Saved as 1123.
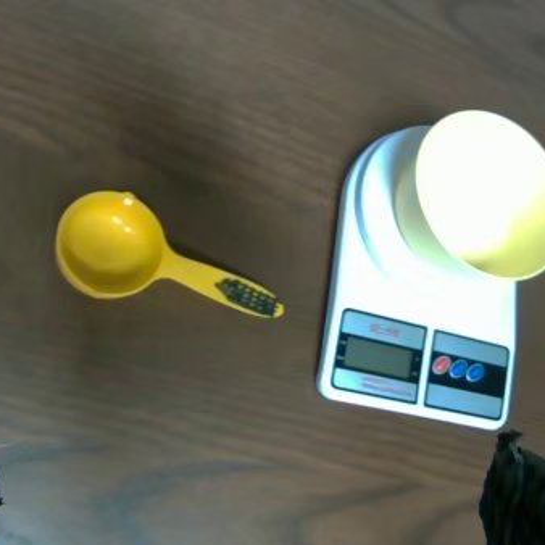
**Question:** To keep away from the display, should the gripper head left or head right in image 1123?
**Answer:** Left.

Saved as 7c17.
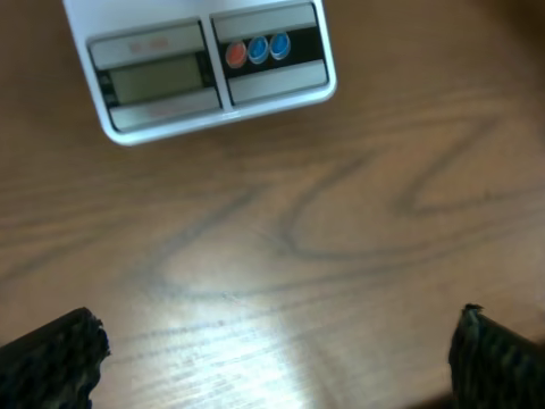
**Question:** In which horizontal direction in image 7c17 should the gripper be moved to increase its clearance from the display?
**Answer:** Right.

